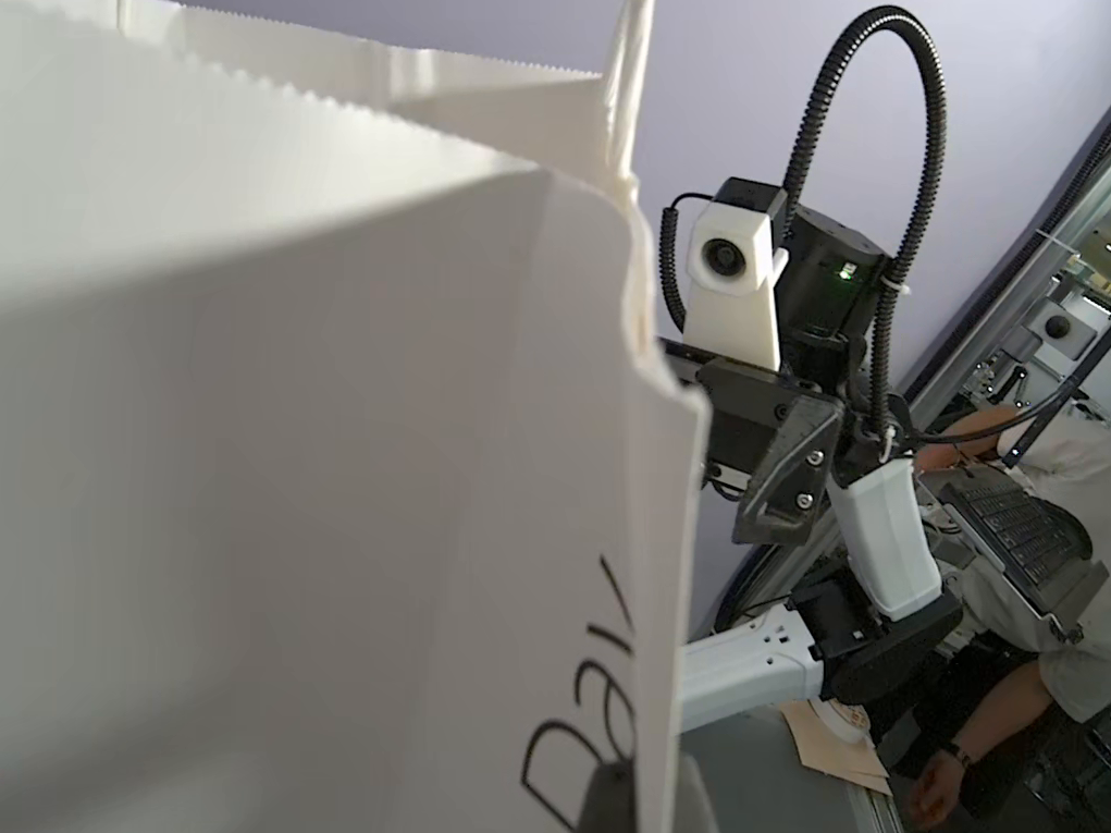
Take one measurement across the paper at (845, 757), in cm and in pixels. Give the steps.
True size ≈ 16.6 cm
Edges: (787, 721), (889, 786)
Size in the image = √((889 − 787)² + (786 − 721)²) = 121 px
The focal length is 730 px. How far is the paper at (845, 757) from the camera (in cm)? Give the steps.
Depth = focal length × true size ÷ size in the image = 730 × 16.6 ÷ 121 = 100.1 cm
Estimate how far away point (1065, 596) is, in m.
0.770
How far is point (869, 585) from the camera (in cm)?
55.9
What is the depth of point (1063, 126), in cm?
71.4
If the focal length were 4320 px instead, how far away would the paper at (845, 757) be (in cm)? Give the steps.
Depth = focal length × true size ÷ size in the image = 4320 × 16.6 ÷ 121 = 592.7 cm
